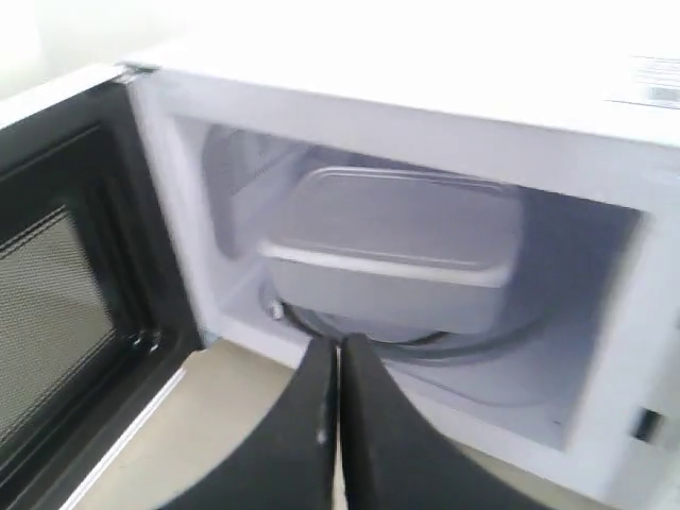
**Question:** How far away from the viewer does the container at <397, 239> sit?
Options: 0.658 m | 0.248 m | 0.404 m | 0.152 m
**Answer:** 0.404 m

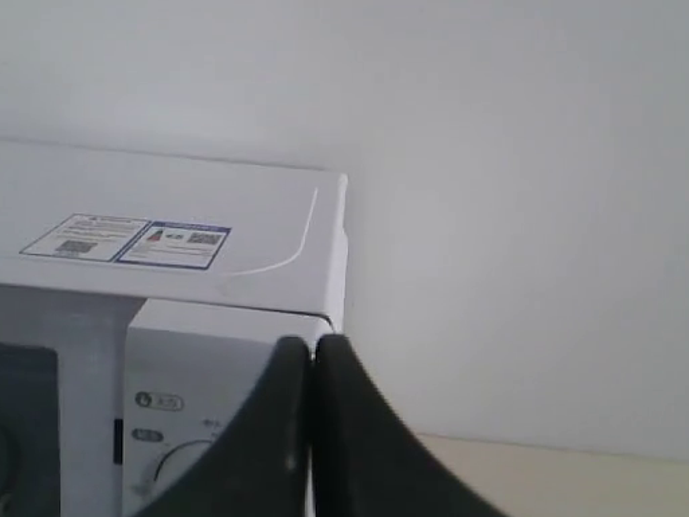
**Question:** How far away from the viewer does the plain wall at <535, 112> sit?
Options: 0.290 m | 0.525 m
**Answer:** 0.525 m

